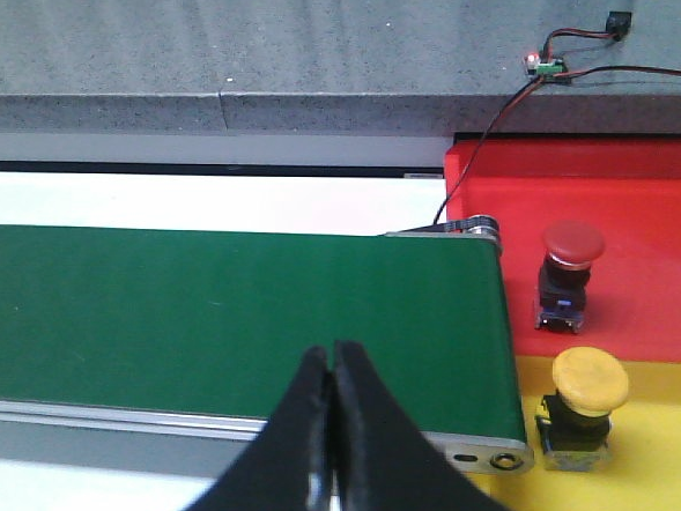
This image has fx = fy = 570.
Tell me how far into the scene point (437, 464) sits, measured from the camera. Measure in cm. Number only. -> 7.4
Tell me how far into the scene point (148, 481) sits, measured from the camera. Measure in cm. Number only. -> 35.5
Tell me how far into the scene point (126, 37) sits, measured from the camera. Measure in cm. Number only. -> 63.8
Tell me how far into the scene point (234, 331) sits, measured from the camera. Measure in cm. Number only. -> 34.8
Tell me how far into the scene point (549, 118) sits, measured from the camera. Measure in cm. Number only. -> 50.5
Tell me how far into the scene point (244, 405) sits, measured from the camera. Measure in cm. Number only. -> 31.0
